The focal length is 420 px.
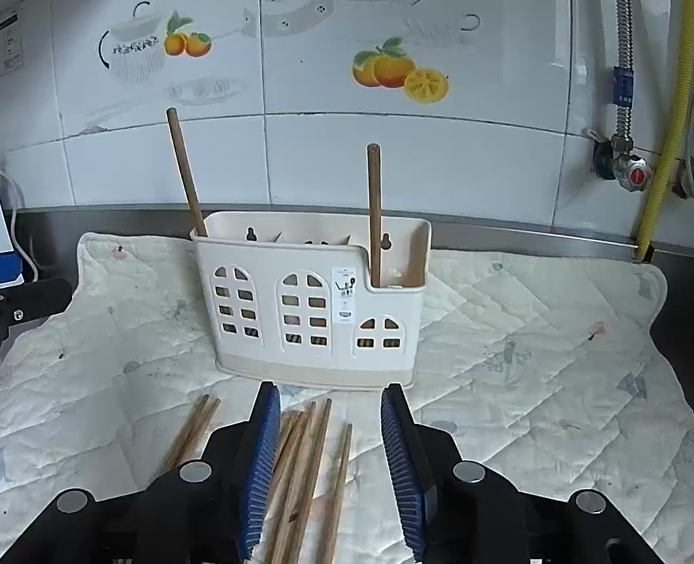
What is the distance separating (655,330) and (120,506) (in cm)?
57.6

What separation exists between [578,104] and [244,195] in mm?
399

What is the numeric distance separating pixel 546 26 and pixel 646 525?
46.0 centimetres

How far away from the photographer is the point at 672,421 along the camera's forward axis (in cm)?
29.8

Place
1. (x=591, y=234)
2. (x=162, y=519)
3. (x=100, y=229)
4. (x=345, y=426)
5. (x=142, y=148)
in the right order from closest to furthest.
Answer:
(x=162, y=519) < (x=345, y=426) < (x=591, y=234) < (x=142, y=148) < (x=100, y=229)

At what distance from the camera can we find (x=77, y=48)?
0.410 metres

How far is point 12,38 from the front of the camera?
0.404 m

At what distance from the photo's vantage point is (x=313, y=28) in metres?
0.378

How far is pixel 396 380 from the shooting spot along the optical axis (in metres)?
0.368

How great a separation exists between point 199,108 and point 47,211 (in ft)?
1.081

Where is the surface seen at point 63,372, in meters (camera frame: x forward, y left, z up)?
(0.368, 0.307, -0.098)

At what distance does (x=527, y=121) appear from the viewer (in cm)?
38.7

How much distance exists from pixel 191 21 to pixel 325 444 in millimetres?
466

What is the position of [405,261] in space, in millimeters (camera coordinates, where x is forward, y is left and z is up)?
(366, -52, 19)

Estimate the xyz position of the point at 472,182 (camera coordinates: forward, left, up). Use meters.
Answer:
(0.431, -0.138, 0.109)

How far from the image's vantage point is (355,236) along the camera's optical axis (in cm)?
36.5

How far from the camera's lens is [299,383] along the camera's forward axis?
0.374 metres

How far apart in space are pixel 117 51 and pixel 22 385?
0.421 m

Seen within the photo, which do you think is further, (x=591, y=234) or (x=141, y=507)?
(x=591, y=234)

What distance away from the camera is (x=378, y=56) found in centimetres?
38.3

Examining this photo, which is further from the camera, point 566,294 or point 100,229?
point 100,229

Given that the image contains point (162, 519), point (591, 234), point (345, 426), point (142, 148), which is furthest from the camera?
point (142, 148)

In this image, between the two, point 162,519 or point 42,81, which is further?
point 42,81
